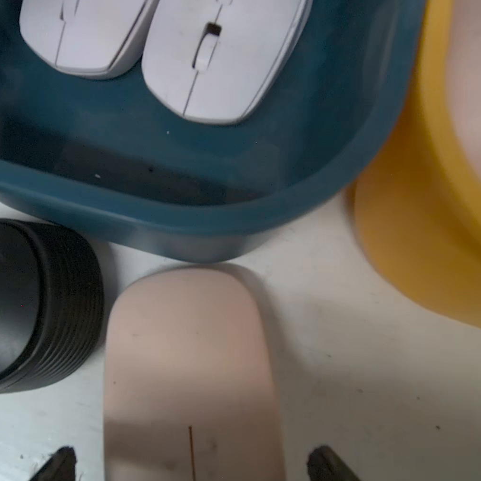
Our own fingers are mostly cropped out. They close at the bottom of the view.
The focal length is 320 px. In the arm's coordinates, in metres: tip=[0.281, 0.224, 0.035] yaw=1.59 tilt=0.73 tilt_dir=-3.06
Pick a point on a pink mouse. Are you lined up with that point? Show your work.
Pink mouse: pixel (184, 354)
Going straight down, the gripper lands at: (195, 463)
Gap right in the image ~ -0.004 m
Gap up in the image ~ 0.029 m
Image right, in the arm's axes = (cos(yaw), sin(yaw)) = (cos(1.59), sin(1.59)) = (-0.019, 1.000)
Image up, in the arm's axes = (-sin(yaw), cos(yaw)) = (-1.000, -0.019)
Move = gap right * image right + gap up * image up = -0.004 * (-0.019, 1.000) + 0.029 * (-1.000, -0.019) = (-0.029, -0.005) m
Goal = tip + move = (0.281, 0.224) + (-0.029, -0.005) = (0.252, 0.219) m
Distance to move = sqrt((-0.029)**2 + (-0.005)**2) = 0.029 m
Lined up (within 0.02 m)? 0.029 >= 0.02, so no
